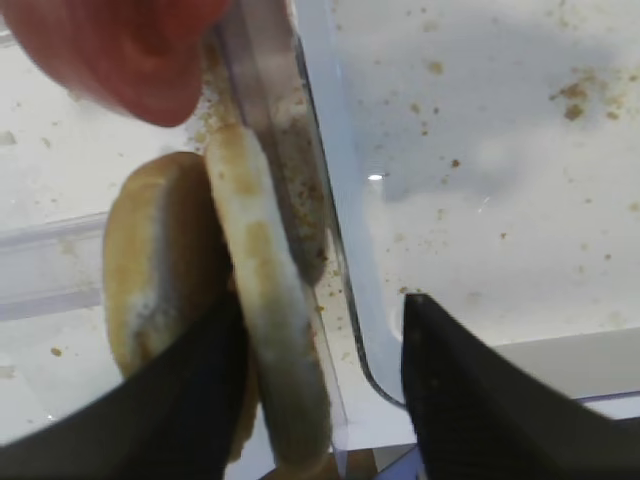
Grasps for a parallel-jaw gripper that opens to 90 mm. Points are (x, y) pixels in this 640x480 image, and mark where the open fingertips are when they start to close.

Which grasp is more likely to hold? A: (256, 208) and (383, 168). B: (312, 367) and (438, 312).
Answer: B

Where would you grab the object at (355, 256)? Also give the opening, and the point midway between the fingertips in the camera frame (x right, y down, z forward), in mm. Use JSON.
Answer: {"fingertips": [[340, 334], [399, 323]], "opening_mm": 24, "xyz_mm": [19, 44, 193]}

